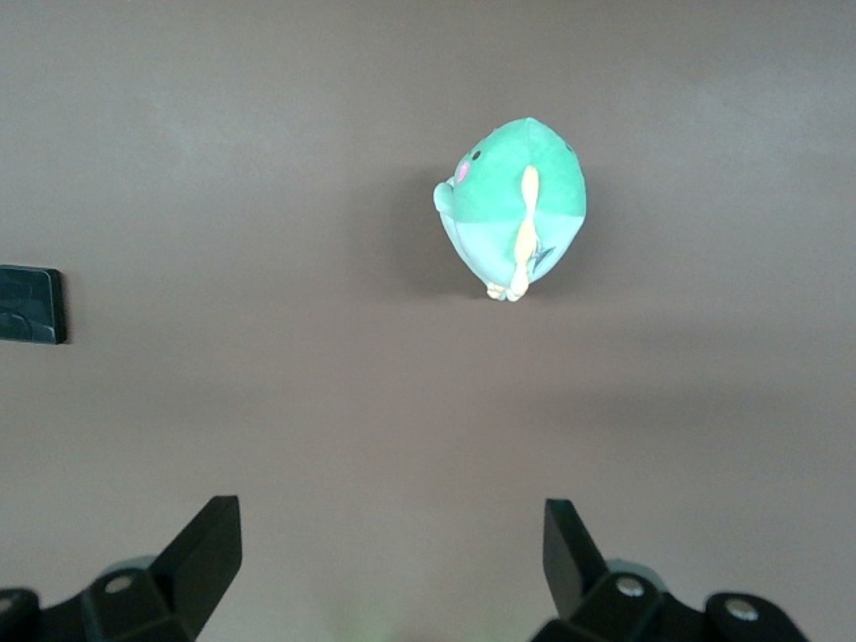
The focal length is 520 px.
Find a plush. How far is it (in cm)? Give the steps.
Location: (510, 206)
Opposite edges: (466, 155), (562, 256)
Size in the image = √((562 − 466)² + (256 − 155)²) = 139 px
Real size ≈ 10.5 cm
Distance = focal length × real size / size in the image = 520 × 10.5 / 139 = 39.3 cm
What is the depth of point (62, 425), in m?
0.613
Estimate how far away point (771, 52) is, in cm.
50.3
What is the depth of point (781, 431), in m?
0.585
